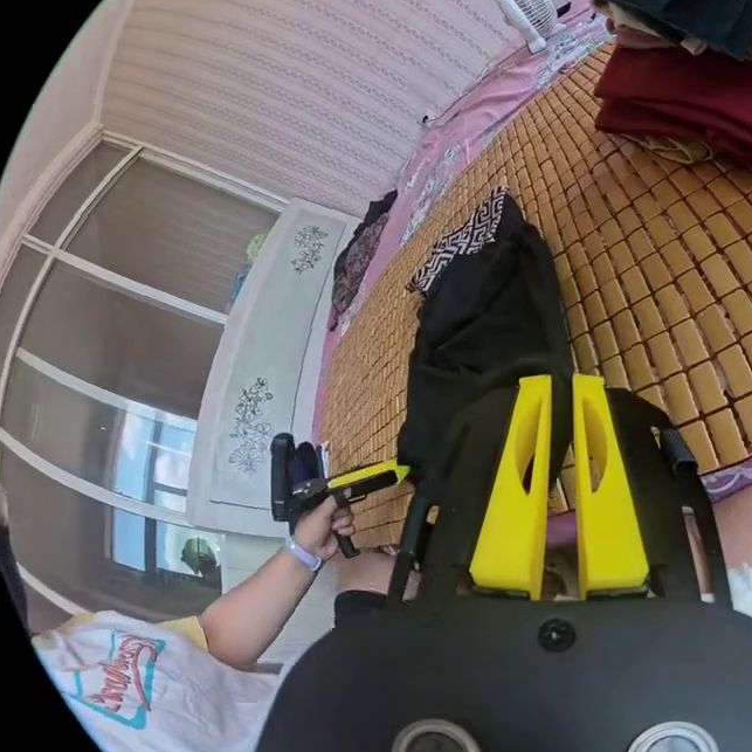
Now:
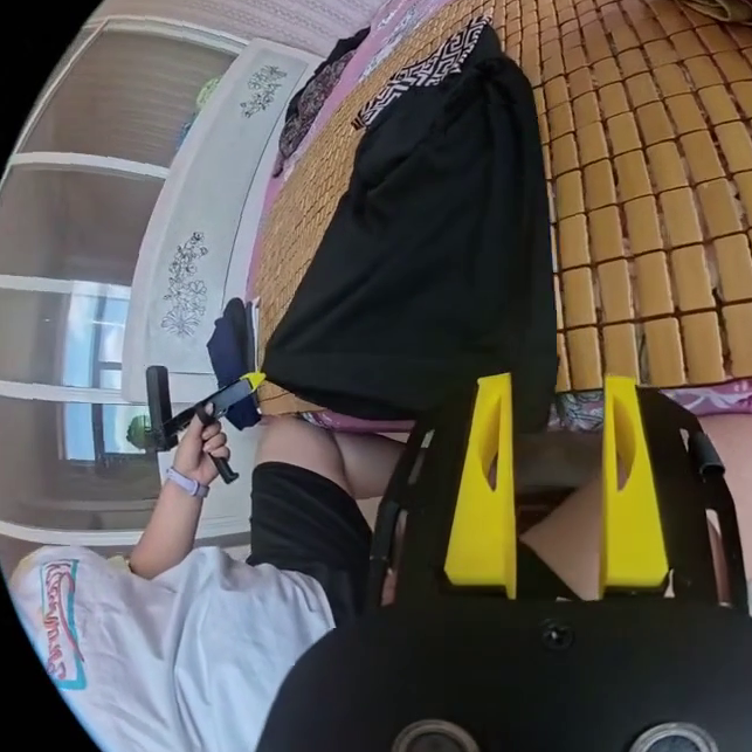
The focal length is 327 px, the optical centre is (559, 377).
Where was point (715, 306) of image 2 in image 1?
[728, 404]
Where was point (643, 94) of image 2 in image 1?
[643, 248]
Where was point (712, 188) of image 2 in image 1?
[707, 314]
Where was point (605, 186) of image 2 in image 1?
[630, 330]
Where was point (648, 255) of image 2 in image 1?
[672, 377]
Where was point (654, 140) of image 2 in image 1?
[658, 286]
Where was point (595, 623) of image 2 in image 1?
on the gripper
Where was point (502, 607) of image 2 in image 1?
on the gripper
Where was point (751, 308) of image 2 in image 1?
out of view
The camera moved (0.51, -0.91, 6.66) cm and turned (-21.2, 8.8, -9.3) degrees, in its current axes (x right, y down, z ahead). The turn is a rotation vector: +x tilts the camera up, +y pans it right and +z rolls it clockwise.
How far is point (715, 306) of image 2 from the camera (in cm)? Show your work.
Match in image 1: (728, 404)
Lens distortion: too large to triangulate
Depth by eye ~ 17.0 cm
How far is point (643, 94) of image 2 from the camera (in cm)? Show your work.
Match in image 1: (643, 248)
Lens distortion: too large to triangulate
Depth by eye ~ 18.9 cm
